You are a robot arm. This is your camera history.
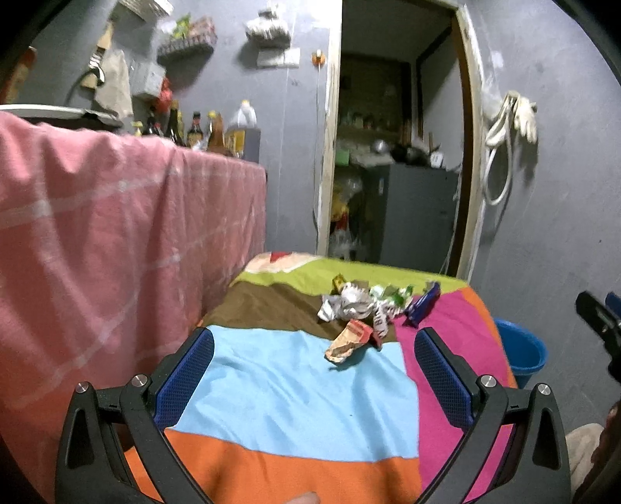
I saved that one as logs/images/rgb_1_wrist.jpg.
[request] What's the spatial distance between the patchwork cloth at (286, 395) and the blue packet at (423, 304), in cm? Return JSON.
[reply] {"result_cm": 23.7}
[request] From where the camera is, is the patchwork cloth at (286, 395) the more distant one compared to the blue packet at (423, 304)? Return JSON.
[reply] {"result": false}
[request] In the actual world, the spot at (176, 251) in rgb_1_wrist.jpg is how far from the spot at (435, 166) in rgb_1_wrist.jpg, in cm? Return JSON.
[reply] {"result_cm": 167.7}
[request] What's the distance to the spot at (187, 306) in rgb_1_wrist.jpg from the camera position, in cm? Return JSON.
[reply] {"result_cm": 29.9}
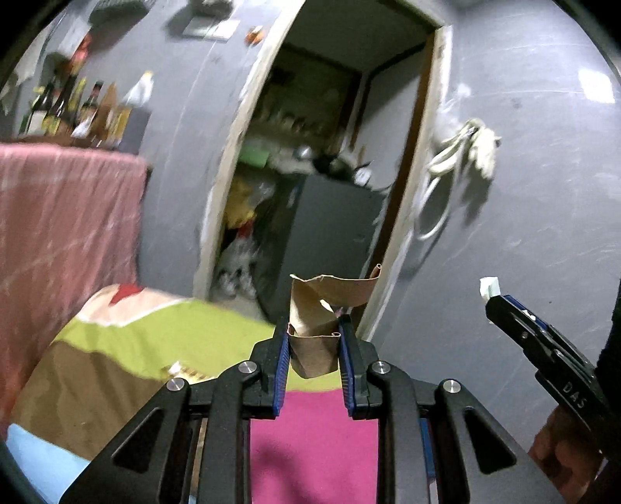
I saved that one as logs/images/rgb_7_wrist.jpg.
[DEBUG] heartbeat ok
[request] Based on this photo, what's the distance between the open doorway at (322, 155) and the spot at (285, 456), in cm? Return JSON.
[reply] {"result_cm": 140.9}
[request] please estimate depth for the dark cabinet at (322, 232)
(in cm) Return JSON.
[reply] {"result_cm": 119.3}
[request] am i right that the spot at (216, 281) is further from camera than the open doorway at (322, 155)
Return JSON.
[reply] {"result": true}
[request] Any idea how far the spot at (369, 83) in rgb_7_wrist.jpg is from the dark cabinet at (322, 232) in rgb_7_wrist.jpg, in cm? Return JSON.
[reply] {"result_cm": 158.0}
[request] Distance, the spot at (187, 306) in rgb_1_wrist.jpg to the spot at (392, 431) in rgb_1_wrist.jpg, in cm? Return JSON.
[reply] {"result_cm": 29.3}
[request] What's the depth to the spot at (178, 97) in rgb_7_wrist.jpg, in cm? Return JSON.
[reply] {"result_cm": 49.6}
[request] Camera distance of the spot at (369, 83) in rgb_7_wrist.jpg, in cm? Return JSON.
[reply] {"result_cm": 163.5}
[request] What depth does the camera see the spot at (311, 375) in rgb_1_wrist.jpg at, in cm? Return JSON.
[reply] {"result_cm": 22.8}
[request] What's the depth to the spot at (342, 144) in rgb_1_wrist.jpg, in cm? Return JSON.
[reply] {"result_cm": 194.9}
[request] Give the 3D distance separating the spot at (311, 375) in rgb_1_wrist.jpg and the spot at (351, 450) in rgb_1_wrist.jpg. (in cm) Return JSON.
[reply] {"result_cm": 9.6}
